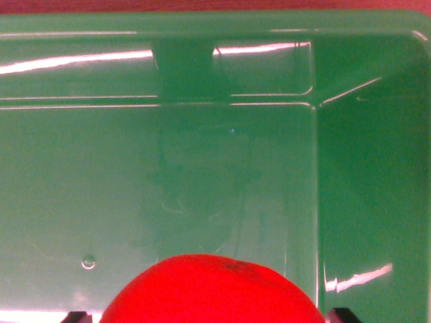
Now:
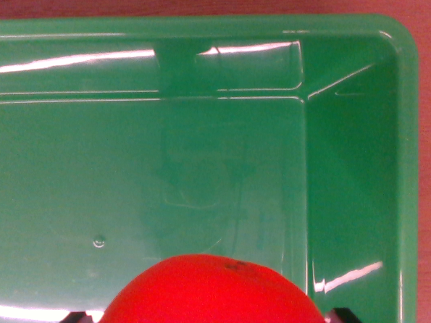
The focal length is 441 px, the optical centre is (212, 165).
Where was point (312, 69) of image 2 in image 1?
[327, 73]
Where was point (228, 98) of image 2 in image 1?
[231, 104]
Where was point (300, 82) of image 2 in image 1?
[310, 88]
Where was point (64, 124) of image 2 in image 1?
[51, 132]
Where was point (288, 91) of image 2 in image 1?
[297, 97]
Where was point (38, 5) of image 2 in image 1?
[22, 1]
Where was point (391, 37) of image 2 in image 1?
[424, 37]
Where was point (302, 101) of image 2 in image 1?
[313, 108]
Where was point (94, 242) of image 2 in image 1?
[83, 262]
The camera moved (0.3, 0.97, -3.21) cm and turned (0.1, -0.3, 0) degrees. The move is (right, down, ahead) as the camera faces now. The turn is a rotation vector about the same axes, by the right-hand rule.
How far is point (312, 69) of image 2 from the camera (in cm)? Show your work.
Same point in image 1: (327, 73)
Lens distortion: small
With the camera's turn undone = (327, 73) rotated by (-0.1, 0.3, 0) degrees = (329, 74)
Shift in x = 329 - 312 = 17 px
Pixels from centre = 329 - 212 = 117 px
Depth = (focal length * move right - pixels from centre * move ahead) / shift = (441 * 0.3 - 117 * (-3.21)) / 17 = (132.3 - (-375.57)) / 17 = 507.87 / 17 = 29.9 cm
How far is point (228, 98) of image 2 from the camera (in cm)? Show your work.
Same point in image 1: (231, 104)
Lens distortion: small
With the camera's turn undone = (231, 104) rotated by (-0.1, 0.3, 0) degrees = (233, 105)
Shift in y = 105 - 98 = 7 px, too small to triangulate
Depth by eye ~ 35.9 cm
